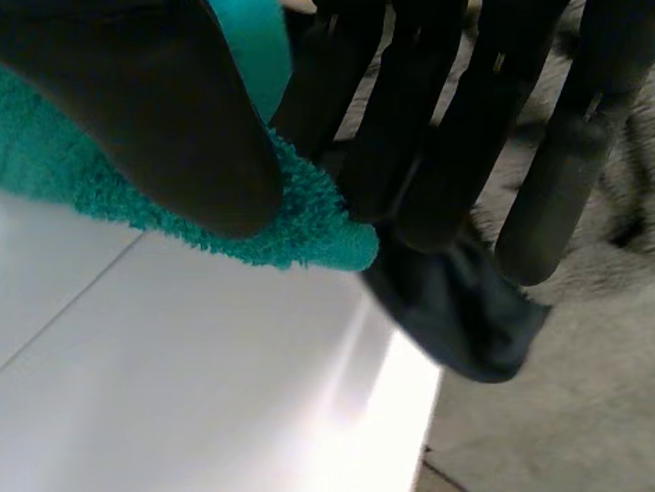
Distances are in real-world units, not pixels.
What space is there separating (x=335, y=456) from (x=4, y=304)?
0.108m

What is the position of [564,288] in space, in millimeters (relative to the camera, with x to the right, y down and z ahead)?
(90, 16, 203)

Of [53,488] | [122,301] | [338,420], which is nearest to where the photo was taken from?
[53,488]

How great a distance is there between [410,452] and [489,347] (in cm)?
5.2

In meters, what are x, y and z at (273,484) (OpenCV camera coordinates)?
(-0.016, 0.072, 0.162)

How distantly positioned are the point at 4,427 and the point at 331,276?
11.3 cm

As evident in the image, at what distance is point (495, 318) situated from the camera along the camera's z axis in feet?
0.699

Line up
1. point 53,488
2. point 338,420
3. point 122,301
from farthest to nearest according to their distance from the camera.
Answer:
point 338,420
point 122,301
point 53,488

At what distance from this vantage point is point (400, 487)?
0.643ft

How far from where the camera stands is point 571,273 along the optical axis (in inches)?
7.94

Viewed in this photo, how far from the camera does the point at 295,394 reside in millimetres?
178

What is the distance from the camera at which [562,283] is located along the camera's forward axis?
0.203m

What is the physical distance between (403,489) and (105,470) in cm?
10.9

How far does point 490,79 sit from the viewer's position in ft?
0.435

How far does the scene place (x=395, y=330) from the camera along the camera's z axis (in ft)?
0.709

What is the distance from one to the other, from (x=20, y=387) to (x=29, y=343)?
0.036ft

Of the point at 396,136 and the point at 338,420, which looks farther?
the point at 338,420

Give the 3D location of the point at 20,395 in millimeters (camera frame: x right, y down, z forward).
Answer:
(-72, 35, 129)

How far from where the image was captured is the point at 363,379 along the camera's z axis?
19.8 centimetres

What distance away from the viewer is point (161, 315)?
15.8 cm

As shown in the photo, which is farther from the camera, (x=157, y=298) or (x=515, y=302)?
(x=515, y=302)

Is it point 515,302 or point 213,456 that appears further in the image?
point 515,302

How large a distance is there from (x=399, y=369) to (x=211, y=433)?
3.29 inches
